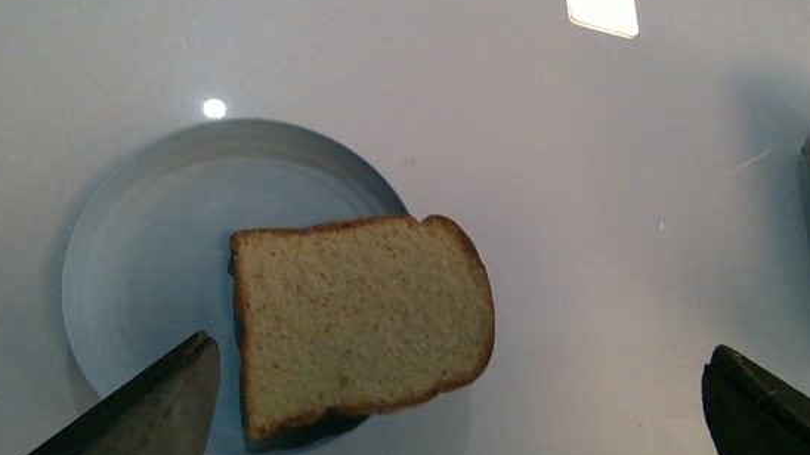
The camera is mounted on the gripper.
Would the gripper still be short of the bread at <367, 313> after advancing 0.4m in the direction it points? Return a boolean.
false

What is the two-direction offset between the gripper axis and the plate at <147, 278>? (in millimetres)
left by 150mm, down by 113mm

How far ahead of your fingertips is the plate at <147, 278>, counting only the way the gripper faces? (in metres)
0.190m

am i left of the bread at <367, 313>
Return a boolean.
false

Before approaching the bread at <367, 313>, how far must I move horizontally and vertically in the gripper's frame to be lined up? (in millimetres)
left by 28mm, down by 126mm

